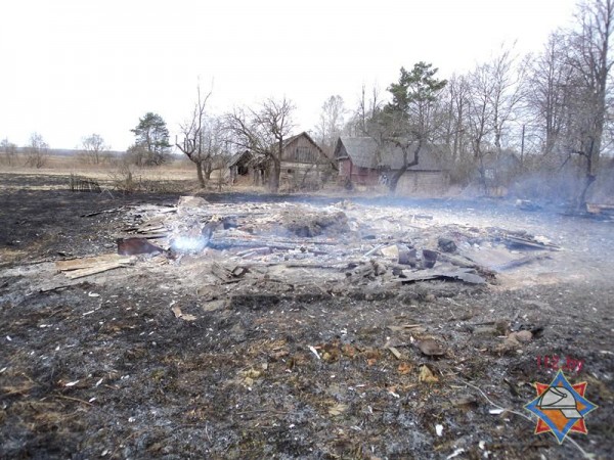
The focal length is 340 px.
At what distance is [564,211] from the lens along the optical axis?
15.5m

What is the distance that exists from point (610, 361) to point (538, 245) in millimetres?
6634

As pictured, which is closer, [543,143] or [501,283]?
[501,283]

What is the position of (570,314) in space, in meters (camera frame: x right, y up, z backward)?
(3.71, -1.19, -4.84)

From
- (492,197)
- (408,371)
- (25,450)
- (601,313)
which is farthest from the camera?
(492,197)

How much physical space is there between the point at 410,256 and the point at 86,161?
54900 mm

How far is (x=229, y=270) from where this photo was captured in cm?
686

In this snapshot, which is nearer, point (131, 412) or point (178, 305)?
point (131, 412)

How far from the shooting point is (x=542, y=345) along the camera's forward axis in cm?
383

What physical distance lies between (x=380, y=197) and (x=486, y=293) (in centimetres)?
1641

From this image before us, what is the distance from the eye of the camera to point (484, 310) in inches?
202

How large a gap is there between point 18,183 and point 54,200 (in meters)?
11.9

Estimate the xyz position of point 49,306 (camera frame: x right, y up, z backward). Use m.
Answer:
(-3.97, -1.18, -5.31)

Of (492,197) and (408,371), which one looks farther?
(492,197)

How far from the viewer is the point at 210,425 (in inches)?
115

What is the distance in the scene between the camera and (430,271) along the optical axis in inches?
268

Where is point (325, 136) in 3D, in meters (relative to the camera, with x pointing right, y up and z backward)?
(2.68, 13.25, -48.69)

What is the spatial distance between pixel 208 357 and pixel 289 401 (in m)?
1.23

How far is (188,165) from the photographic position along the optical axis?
52.3 meters

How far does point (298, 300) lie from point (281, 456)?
2941mm

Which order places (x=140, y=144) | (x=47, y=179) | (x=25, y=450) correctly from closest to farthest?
(x=25, y=450) → (x=47, y=179) → (x=140, y=144)

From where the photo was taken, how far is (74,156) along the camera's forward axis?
54.8m

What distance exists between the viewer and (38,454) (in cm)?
261
